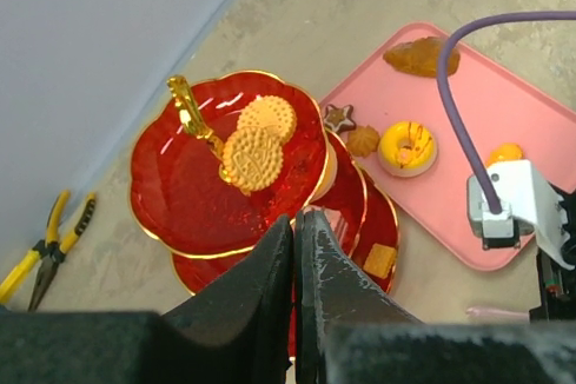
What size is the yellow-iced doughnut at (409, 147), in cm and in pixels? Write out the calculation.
Real size ≈ 6.7 cm
Edge pixels: (378, 149), (436, 149)
Size in pixels = 436 − 378 = 58 px
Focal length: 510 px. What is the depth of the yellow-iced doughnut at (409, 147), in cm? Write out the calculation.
Depth = focal length × real size ÷ size in pixels = 510 × 6.7 ÷ 58 = 58.9 cm
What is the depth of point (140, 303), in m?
0.608
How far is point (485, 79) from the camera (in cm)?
64.3
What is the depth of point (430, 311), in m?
0.529
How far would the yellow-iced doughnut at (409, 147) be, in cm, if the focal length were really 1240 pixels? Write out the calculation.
Depth = focal length × real size ÷ size in pixels = 1240 × 6.7 ÷ 58 = 143.2 cm
